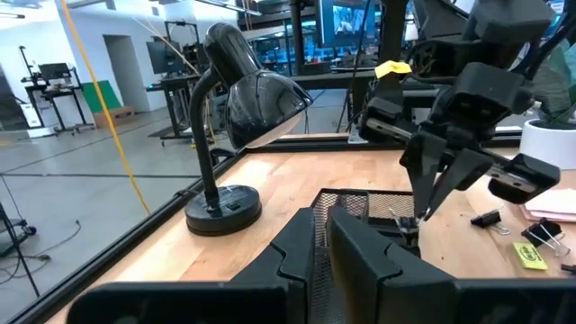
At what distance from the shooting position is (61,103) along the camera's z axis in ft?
18.017

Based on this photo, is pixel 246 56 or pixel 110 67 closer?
pixel 246 56

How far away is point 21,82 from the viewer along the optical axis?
5.030 metres

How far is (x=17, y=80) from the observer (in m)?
4.995

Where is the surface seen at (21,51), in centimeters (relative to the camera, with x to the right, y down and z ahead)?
(-454.1, -191.0, 487.3)

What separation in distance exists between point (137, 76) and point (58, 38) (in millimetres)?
1300

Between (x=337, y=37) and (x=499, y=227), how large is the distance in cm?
110.1

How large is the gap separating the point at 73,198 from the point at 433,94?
326.0cm

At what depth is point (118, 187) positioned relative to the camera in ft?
9.836

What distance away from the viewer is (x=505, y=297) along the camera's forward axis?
0.035 metres

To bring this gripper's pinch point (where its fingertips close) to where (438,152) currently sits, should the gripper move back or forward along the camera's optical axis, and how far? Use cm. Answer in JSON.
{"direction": "forward", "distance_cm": 17.2}

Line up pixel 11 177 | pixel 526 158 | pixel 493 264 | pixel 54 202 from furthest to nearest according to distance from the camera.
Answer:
pixel 11 177
pixel 54 202
pixel 493 264
pixel 526 158

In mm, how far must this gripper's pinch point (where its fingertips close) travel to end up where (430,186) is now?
204

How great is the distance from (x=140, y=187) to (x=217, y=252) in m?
2.846

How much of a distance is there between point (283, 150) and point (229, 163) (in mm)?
155

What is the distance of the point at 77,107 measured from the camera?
219.51 inches

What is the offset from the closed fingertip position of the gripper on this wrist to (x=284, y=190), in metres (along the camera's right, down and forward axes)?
(-0.021, 0.030, 0.456)

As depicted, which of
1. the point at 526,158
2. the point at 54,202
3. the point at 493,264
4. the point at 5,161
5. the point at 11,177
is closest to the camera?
the point at 526,158

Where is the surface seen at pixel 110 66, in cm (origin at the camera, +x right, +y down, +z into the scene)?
(-338.8, -185.8, 543.0)

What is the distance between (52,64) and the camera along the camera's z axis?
5054 mm

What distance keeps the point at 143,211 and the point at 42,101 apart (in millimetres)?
4684

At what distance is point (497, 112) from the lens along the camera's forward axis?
25.8cm

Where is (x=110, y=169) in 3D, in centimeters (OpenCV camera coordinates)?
(-221.9, 5.8, 356.4)

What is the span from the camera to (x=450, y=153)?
290mm

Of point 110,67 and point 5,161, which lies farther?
point 110,67

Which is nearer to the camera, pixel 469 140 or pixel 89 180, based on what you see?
pixel 469 140

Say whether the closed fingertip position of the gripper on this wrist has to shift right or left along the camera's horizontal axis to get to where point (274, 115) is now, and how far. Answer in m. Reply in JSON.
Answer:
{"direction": "left", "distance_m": 0.029}
